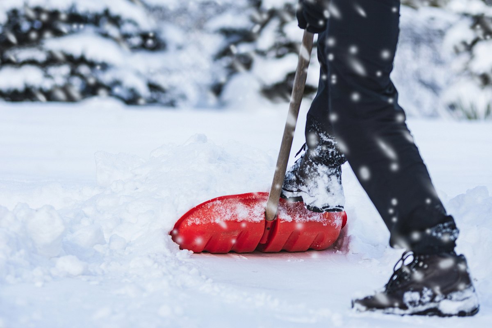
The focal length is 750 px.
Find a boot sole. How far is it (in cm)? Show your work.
Pixel: (435, 308)
Opposite edges: (354, 310), (477, 304)
Span in pixels = √((477 - 354)² + (310 - 304)²) = 123 px
Physical span ≈ 28.9 cm
Depth = focal length × physical span / span in pixels = 750 × 28.9 / 123 = 176.2 cm
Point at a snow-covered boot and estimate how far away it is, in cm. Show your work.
Pixel: (425, 288)
Opposite edges: (351, 302), (470, 281)
Span in pixels = √((470 - 351)² + (302 - 281)²) = 121 px
Physical span ≈ 28.4 cm
Depth = focal length × physical span / span in pixels = 750 × 28.4 / 121 = 176.0 cm
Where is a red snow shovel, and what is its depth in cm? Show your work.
Pixel: (263, 208)
Opposite edges: (227, 251), (312, 35)
Span in pixels = √((312 - 227)² + (251 - 35)²) = 232 px
Physical span ≈ 68.1 cm
Depth = focal length × physical span / span in pixels = 750 × 68.1 / 232 = 220.2 cm
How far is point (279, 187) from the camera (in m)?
2.173
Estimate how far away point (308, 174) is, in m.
2.194
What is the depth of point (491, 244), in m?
2.069
